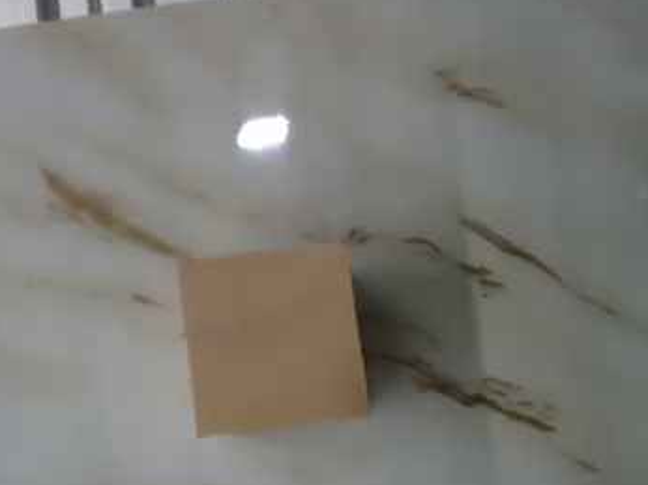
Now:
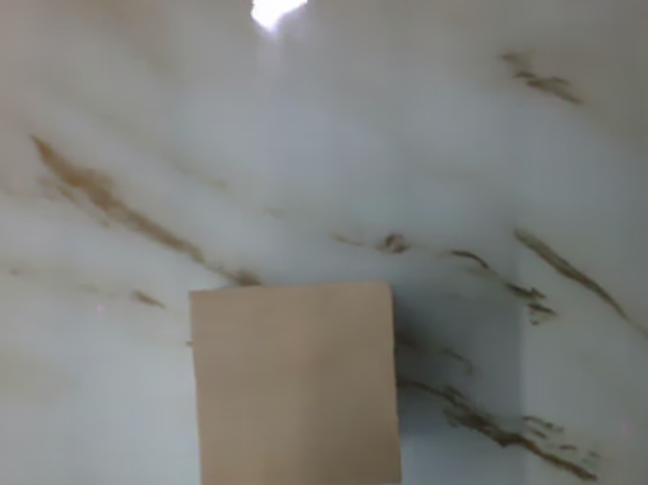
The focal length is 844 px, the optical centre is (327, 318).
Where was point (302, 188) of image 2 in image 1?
[273, 194]
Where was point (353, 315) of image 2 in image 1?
[318, 276]
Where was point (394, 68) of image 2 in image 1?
[343, 89]
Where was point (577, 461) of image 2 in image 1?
[535, 415]
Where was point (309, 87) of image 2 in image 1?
[273, 109]
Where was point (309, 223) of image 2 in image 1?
[281, 224]
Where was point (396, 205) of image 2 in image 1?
[355, 202]
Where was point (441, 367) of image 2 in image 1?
[406, 341]
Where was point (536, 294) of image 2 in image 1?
[484, 271]
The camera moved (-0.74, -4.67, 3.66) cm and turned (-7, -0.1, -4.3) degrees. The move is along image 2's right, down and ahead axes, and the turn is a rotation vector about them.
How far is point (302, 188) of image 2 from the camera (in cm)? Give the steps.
Same point in image 1: (273, 194)
Lens distortion: small
Without the rotation = (273, 194) rotated by (7, 0.1, 4.3) degrees = (287, 83)
Parallax in y = 83 - 188 = -105 px
Pixels from centre = 83 - 318 = -235 px
Depth = (focal length * move down - pixels from centre * move ahead) / parallax = (844 * (-4.67) - (-235) * 3.66) / (-105) = (-3941.48 - (-860.1)) / (-105) = -3081.38 / (-105) = 29.3 cm
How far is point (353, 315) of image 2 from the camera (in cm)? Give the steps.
Same point in image 1: (318, 276)
Lens distortion: small
Without the rotation = (318, 276) rotated by (7, 0.1, 4.3) degrees = (326, 171)
Parallax in y = 171 - 315 = -144 px
Pixels from centre = 171 - 318 = -147 px
Depth = (focal length * move down - pixels from centre * move ahead) / parallax = (844 * (-4.67) - (-147) * 3.66) / (-144) = (-3941.48 - (-538.02)) / (-144) = -3403.46 / (-144) = 23.6 cm
